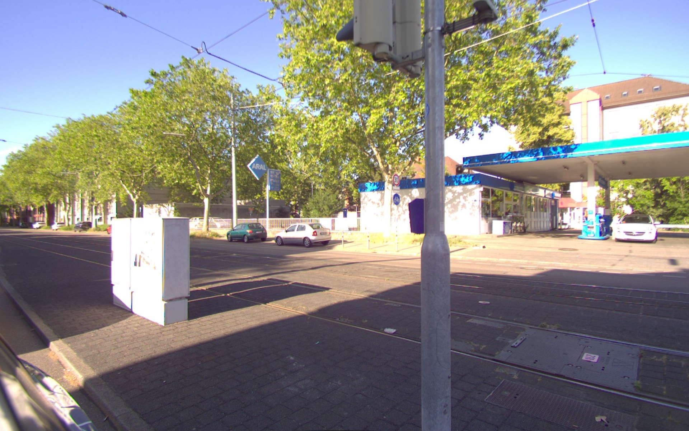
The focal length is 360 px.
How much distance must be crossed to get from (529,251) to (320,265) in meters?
10.2

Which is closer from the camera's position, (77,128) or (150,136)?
(150,136)

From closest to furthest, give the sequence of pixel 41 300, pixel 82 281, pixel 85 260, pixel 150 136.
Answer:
1. pixel 41 300
2. pixel 82 281
3. pixel 85 260
4. pixel 150 136

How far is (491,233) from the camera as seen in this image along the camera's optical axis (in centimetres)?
2415

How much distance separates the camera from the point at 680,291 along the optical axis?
6.71 metres

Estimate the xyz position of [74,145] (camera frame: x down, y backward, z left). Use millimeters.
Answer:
(-7940, -42725, 31629)

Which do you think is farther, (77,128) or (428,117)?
(77,128)

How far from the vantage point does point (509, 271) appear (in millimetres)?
9837

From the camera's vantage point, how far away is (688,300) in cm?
593

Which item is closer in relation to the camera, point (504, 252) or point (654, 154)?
point (504, 252)

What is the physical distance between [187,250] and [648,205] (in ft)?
178

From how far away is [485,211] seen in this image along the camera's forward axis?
76.9ft

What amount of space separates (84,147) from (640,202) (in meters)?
61.7

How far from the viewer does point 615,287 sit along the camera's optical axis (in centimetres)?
706

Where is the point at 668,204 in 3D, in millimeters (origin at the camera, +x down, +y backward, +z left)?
(-1160, -41775, -38435)

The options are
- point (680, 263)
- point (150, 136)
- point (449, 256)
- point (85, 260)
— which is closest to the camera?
point (680, 263)

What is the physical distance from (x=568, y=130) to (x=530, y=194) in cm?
2387

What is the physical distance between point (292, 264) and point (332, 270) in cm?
183

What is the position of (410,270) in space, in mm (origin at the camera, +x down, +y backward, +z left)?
(1455, -9552, -1910)

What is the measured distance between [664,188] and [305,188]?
4861 centimetres

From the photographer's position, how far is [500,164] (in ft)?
71.3

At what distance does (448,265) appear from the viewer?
453 inches

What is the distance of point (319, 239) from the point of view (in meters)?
21.2
